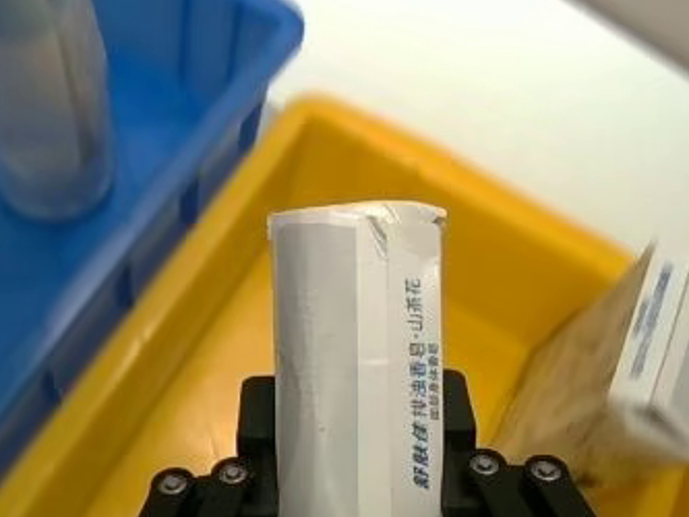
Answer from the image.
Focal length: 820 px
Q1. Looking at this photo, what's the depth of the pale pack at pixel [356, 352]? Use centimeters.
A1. 15.4 centimeters.

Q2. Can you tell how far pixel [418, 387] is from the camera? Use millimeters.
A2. 154 millimeters.

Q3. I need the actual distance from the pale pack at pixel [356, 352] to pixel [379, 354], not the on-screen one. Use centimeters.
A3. 0.4 centimeters.

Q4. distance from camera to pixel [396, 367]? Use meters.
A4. 0.154 meters.

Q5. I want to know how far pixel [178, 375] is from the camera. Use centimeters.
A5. 30.7 centimeters.

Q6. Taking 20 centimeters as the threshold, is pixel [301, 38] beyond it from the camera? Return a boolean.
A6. True

